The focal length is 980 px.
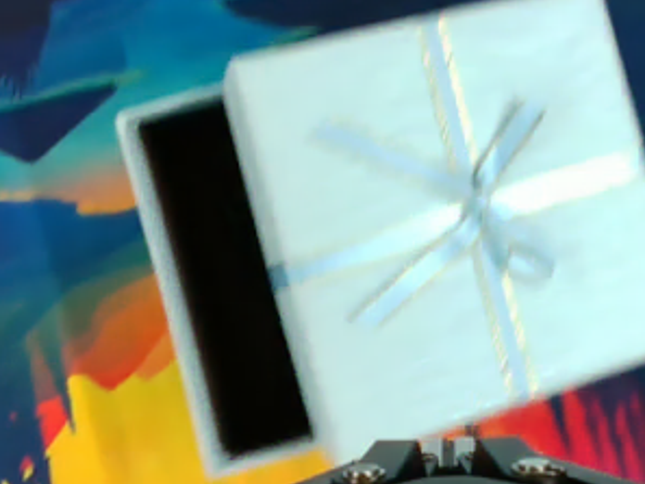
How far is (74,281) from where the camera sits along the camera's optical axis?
1.564ft

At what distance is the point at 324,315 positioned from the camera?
0.36 meters

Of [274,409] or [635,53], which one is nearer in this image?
[274,409]

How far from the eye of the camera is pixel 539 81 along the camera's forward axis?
37.4cm

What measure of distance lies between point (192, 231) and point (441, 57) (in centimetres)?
12.7

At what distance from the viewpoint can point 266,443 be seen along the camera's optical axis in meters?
0.41

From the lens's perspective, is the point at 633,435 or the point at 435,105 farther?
the point at 633,435

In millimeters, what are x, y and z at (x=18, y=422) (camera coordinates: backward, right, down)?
(-483, -139, 83)

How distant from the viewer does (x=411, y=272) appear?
36.5 centimetres

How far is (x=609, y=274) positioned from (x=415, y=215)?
3.19 inches

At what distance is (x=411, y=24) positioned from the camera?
369 millimetres

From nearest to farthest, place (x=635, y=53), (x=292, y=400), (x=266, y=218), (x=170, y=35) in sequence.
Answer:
(x=266, y=218) < (x=292, y=400) < (x=635, y=53) < (x=170, y=35)

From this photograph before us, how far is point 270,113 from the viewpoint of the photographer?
0.36m

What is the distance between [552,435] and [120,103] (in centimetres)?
25.2

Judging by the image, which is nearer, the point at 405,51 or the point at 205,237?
the point at 405,51

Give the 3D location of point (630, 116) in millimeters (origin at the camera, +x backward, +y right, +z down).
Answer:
(-378, 123, -50)

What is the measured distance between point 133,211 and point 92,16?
0.09 meters

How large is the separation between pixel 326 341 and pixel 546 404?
0.457ft

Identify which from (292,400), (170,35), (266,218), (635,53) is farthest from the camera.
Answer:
(170,35)

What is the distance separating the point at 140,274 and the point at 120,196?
0.123 ft

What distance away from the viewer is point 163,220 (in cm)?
41.1

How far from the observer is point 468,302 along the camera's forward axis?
1.205 ft

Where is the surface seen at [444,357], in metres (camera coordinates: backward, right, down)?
(-0.366, 0.045, 0.043)
